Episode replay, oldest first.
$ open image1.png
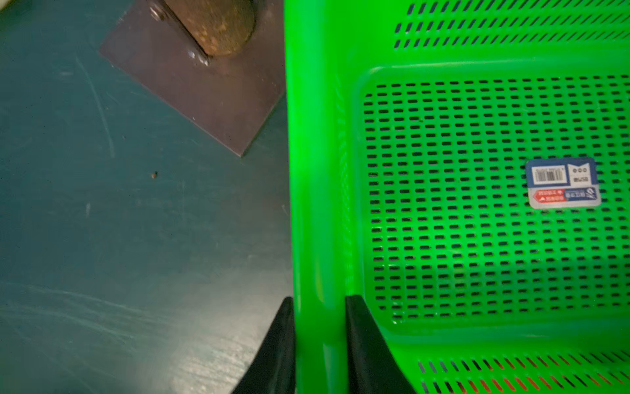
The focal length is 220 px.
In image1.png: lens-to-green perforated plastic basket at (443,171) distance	16.4cm.
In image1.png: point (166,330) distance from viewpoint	16.3cm.
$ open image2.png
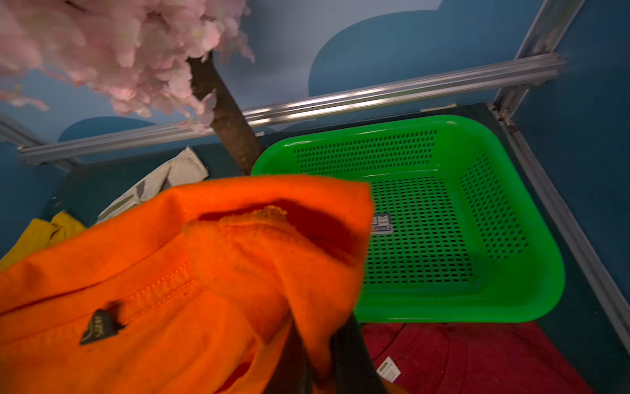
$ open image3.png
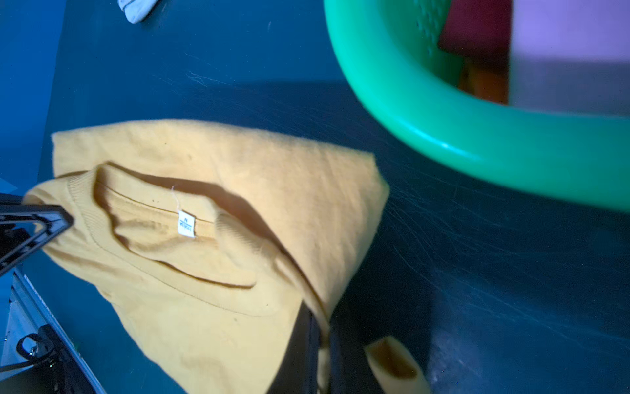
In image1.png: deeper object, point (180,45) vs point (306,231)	Point (180,45).
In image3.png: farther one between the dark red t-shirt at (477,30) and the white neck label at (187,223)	The white neck label.
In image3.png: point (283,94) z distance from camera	19.1cm.
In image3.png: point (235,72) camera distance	21.8cm.
